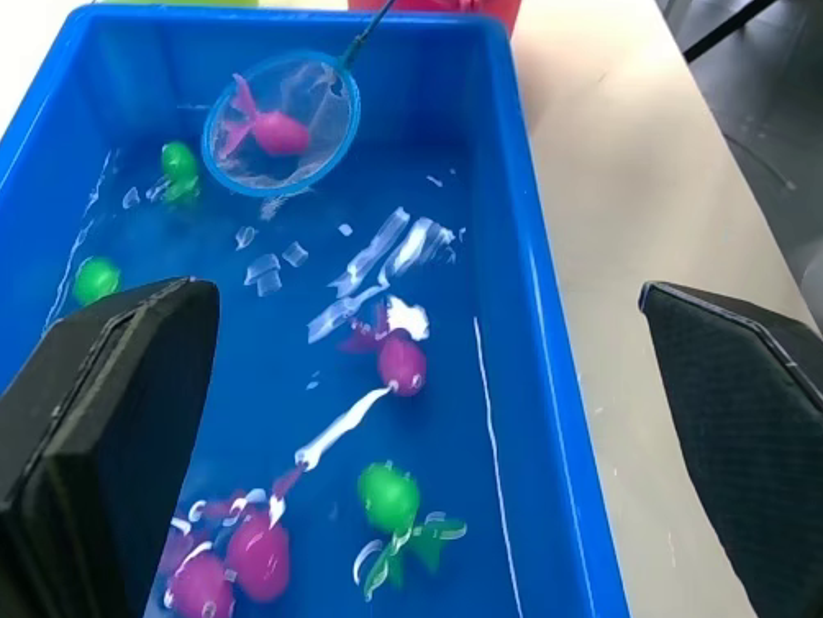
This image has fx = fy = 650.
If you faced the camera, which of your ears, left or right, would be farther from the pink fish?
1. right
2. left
2
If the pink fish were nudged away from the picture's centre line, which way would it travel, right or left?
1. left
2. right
1
